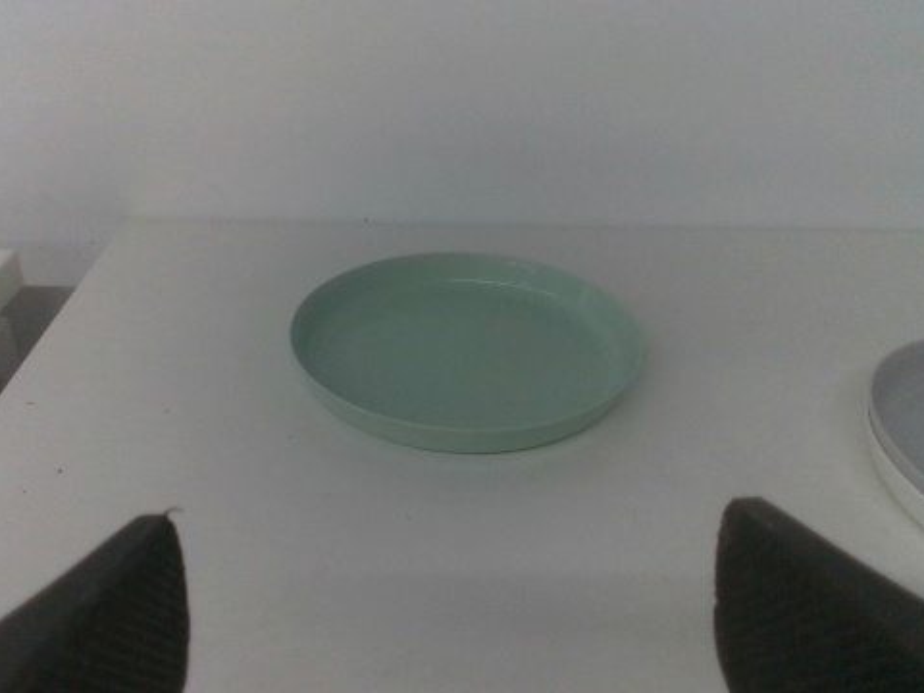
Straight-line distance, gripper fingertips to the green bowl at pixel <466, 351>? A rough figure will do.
360 millimeters

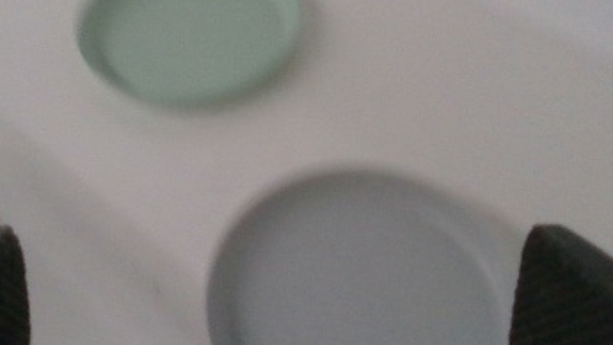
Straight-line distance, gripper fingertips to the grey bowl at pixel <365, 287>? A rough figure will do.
391 millimeters

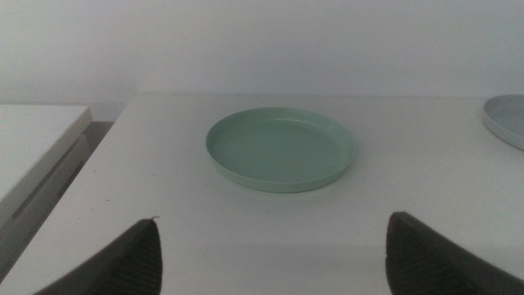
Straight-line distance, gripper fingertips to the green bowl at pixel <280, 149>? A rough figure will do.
360 millimeters

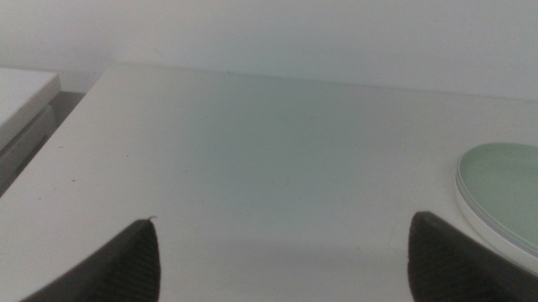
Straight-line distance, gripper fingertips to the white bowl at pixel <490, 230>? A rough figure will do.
309 millimeters

